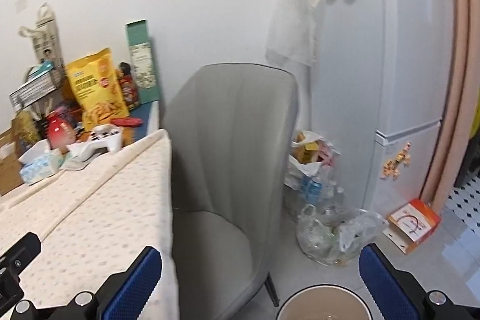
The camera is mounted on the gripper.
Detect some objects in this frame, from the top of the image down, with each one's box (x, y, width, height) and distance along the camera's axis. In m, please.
green box: [126, 20, 34, 84], 0.886 m
yellow snack bag: [66, 48, 63, 83], 0.706 m
red bottle: [119, 62, 21, 49], 0.865 m
red bottle: [47, 111, 29, 43], 0.633 m
cardboard box: [384, 199, 56, 55], 1.070 m
clear plastic bag: [296, 205, 92, 61], 1.029 m

